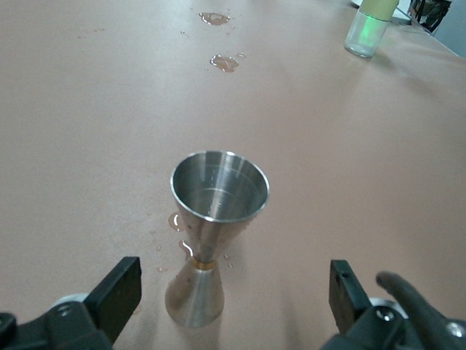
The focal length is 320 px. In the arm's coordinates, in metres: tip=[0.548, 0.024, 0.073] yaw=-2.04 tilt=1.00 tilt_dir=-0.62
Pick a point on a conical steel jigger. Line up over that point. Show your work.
Conical steel jigger: at (220, 191)
Going straight down, the gripper lands at: (215, 337)
Gap right in the image: about -0.013 m
Gap up in the image: about 0.037 m
Image right, in the arm's axes = (cos(yaw), sin(yaw)) = (cos(-2.04), sin(-2.04)) = (-0.452, -0.892)
Image up, in the arm's axes = (-sin(yaw), cos(yaw)) = (0.892, -0.452)
Move = gap right * image right + gap up * image up = -0.013 * (-0.452, -0.892) + 0.037 * (0.892, -0.452) = (0.039, -0.005) m
Goal = tip + move = (0.548, 0.024) + (0.039, -0.005) = (0.587, 0.019) m
Distance to move = sqrt(0.039^2 + (-0.005)^2) = 0.039 m
Already lined up (within 0.02 m)? 0.039 >= 0.02, so no
